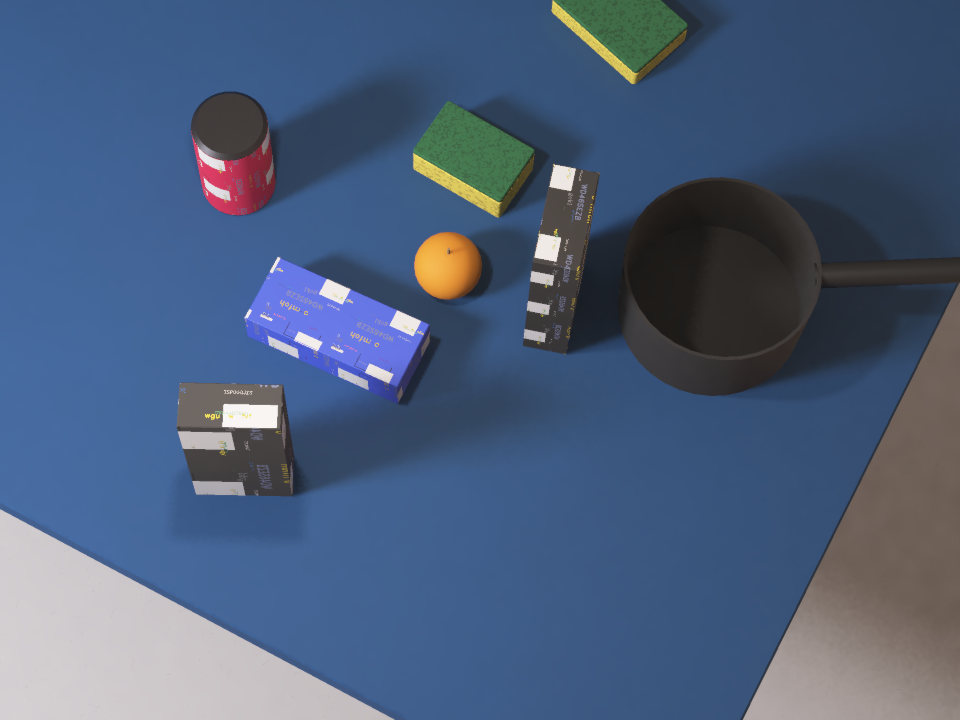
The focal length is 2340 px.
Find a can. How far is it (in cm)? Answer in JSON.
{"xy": [233, 152], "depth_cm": 199.6}
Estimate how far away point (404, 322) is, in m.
2.03
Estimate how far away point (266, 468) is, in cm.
194.3
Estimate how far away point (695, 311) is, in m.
2.08
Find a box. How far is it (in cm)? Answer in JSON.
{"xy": [337, 330], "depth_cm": 202.3}
